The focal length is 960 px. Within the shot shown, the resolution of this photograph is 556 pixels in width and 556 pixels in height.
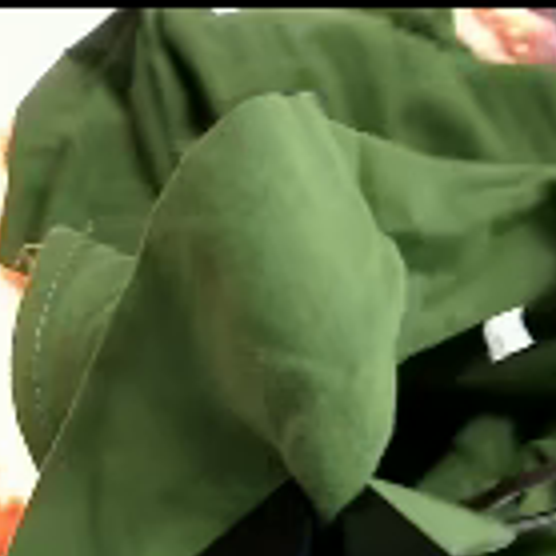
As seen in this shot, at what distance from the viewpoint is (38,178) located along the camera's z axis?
1.415 ft

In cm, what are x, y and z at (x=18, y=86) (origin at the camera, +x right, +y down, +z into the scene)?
(-11.9, -8.8, 45.2)

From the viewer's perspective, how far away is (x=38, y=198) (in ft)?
1.412

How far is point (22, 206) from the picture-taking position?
431 mm

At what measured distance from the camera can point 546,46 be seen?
0.574 m

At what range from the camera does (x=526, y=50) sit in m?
0.568

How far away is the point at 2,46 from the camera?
453 mm

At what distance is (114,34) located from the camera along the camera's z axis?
1.481 ft

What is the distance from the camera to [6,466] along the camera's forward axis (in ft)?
1.384

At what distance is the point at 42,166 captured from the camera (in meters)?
0.432
